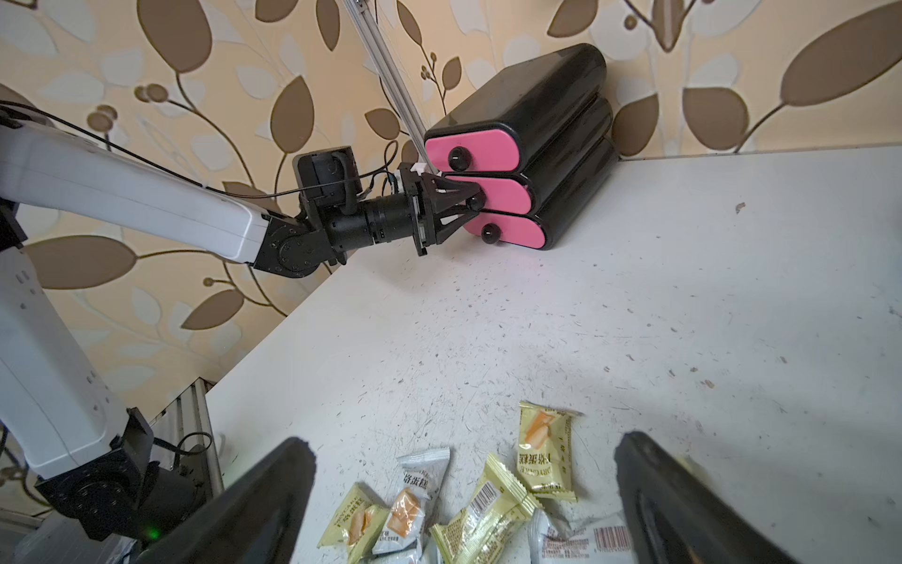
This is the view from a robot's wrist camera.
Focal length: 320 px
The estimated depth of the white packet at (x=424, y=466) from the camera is 31.0 cm.
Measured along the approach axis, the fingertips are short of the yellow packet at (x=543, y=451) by 11.1 cm.
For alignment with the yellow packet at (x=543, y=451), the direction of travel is right.
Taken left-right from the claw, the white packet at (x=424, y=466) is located 3.3 cm left.
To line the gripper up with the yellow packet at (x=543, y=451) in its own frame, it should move 7.0 cm right and 14.8 cm down.
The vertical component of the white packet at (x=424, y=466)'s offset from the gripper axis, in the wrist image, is 20.6 cm down.
